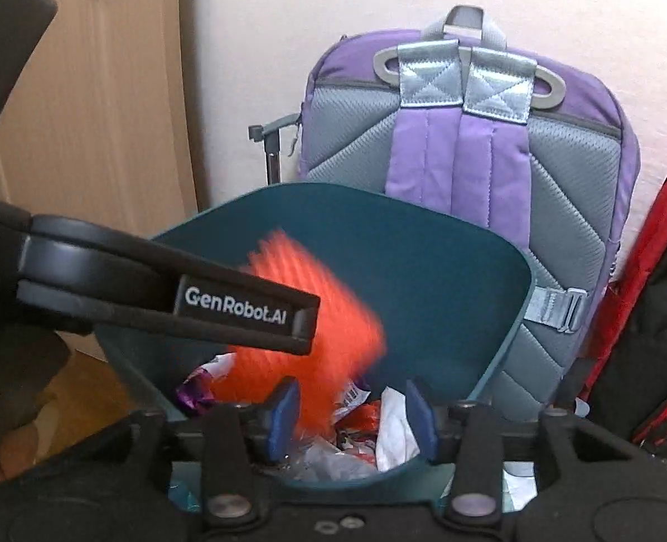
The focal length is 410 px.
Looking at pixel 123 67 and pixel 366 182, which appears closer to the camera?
pixel 366 182

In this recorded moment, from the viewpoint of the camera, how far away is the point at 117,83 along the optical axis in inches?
22.38

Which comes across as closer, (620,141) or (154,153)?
(620,141)

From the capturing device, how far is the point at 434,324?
321 millimetres

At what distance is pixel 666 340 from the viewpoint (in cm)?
32.1

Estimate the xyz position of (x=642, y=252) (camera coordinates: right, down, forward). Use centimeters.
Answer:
(32.2, -2.3, 34.8)

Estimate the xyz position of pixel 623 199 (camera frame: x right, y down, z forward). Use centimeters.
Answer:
(22.3, -5.8, 26.1)

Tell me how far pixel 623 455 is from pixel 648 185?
1.431 feet

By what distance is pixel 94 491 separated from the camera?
0.05 m

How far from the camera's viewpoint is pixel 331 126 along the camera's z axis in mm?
351

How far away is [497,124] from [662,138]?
249 mm

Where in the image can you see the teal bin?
(417, 266)

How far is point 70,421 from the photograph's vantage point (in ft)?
2.84

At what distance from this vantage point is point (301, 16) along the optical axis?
0.49m

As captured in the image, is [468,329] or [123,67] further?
[123,67]

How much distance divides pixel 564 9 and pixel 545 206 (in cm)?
25.0

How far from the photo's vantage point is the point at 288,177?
0.60 meters

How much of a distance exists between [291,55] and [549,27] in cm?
34.6
